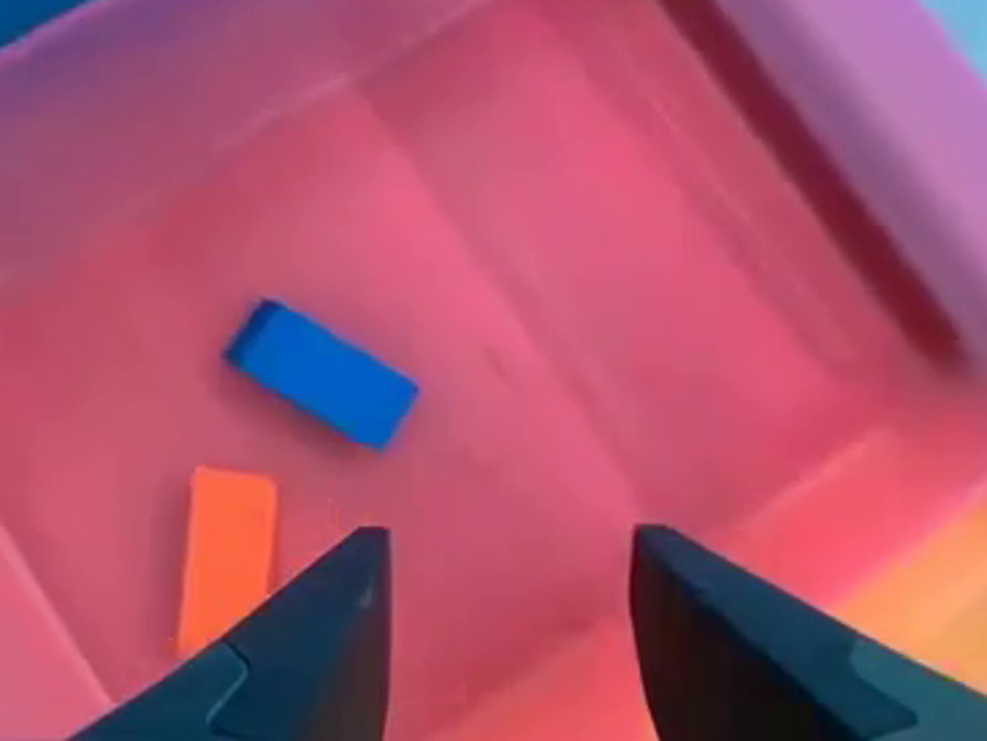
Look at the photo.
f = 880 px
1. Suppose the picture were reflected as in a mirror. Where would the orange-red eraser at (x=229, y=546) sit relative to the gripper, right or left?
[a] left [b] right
b
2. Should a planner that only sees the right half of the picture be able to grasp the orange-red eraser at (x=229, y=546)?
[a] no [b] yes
a
